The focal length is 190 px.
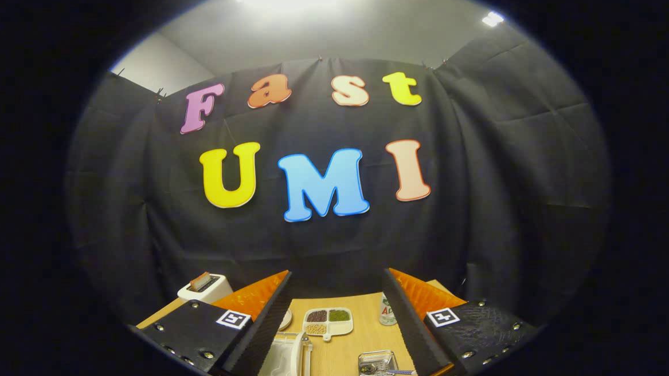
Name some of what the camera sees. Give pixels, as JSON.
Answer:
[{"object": "dish rack", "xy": [289, 360]}, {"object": "basket", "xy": [376, 367]}]

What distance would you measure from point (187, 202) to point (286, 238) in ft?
1.69

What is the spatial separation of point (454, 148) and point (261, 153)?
0.86 metres

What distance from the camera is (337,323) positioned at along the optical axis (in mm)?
418

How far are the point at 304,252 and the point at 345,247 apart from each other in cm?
16.8

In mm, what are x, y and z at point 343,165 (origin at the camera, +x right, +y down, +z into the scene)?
(33, -104, 735)

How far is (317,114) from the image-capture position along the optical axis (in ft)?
2.43

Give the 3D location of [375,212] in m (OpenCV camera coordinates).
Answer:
(0.165, 0.109, 0.732)

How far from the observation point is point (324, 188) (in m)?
0.72

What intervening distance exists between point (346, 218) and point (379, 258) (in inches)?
9.65

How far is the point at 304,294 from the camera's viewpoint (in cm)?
68.6

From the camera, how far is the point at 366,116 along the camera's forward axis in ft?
2.48

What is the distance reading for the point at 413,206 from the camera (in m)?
0.74

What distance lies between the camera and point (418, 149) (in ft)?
2.49

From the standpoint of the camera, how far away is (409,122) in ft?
2.52
